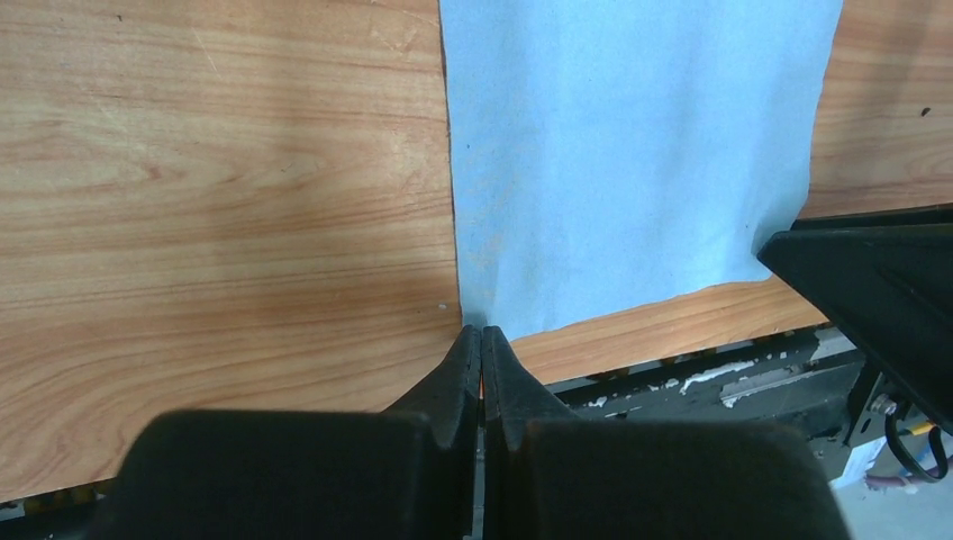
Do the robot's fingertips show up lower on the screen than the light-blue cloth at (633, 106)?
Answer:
Yes
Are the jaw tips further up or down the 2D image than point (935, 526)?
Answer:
Up
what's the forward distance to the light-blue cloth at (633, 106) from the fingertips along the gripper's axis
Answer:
5.0 cm
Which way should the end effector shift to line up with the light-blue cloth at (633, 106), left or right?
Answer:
Right
